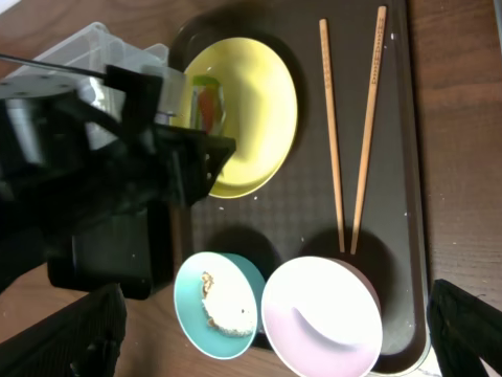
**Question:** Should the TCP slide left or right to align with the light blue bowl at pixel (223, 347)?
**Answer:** Left

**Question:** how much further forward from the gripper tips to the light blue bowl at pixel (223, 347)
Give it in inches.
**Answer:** 8.4 inches

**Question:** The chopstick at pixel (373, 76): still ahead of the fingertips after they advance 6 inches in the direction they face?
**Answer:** Yes

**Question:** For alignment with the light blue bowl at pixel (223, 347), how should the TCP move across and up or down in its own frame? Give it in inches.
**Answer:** Left by 2.2 inches, then down by 10.5 inches

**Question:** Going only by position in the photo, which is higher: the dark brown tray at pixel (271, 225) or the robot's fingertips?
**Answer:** The dark brown tray at pixel (271, 225)

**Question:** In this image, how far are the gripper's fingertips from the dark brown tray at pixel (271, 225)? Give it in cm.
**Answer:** 29.4 centimetres

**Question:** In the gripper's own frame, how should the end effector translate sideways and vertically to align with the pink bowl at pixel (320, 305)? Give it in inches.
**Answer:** Right by 2.0 inches, then down by 7.4 inches

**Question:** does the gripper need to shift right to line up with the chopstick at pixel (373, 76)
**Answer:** Yes

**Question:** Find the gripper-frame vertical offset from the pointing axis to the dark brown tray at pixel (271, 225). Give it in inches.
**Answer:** Down by 5.1 inches

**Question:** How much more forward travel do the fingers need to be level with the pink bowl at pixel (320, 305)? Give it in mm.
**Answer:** 200 millimetres

